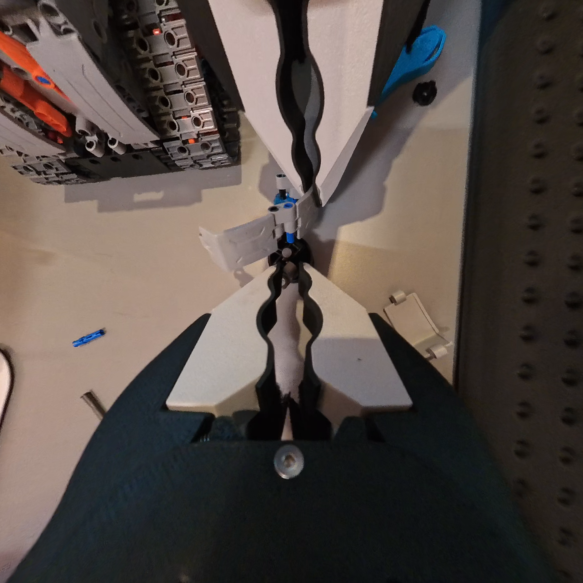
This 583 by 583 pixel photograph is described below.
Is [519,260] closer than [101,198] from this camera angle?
Yes

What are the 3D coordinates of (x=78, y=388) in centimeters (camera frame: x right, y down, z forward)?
(-17.0, 7.7, 19.4)

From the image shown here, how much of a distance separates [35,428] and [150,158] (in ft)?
0.755

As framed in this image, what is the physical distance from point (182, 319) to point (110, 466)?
0.145 metres

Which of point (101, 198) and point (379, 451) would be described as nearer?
point (379, 451)

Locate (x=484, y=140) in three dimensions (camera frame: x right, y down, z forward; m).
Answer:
(0.126, -0.098, 0.159)

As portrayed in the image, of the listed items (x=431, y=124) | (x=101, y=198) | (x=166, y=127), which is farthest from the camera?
(x=101, y=198)

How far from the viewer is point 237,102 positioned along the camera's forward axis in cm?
11.3

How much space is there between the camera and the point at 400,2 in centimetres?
7.6

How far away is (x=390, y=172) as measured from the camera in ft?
0.584

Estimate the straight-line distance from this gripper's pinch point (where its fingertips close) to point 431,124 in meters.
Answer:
0.148

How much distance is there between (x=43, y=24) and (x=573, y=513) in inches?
13.31

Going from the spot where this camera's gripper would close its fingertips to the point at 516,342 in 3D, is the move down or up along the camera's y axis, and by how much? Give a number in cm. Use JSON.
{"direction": "down", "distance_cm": 4.5}

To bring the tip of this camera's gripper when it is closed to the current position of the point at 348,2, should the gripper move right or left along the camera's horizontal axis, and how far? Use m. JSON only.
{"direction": "right", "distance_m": 0.018}

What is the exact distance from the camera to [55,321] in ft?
0.660

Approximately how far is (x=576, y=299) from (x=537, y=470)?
99mm

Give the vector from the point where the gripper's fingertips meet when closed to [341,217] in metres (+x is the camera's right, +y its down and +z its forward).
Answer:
(0.037, -0.039, 0.029)

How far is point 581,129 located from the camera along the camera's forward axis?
14.5cm

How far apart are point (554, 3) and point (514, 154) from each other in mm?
99

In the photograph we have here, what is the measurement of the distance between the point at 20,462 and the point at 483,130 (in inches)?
16.55

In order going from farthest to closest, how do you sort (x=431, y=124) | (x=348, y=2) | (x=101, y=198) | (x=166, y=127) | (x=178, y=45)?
(x=101, y=198) > (x=431, y=124) > (x=166, y=127) > (x=178, y=45) > (x=348, y=2)

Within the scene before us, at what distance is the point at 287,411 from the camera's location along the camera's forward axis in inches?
6.89

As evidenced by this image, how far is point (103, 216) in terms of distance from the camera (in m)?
0.203

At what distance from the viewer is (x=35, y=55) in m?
0.103

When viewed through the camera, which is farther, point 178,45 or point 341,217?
point 341,217

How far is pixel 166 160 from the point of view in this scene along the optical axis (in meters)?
0.172

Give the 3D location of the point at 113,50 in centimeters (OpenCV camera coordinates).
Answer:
(-9.1, -12.4, 12.6)
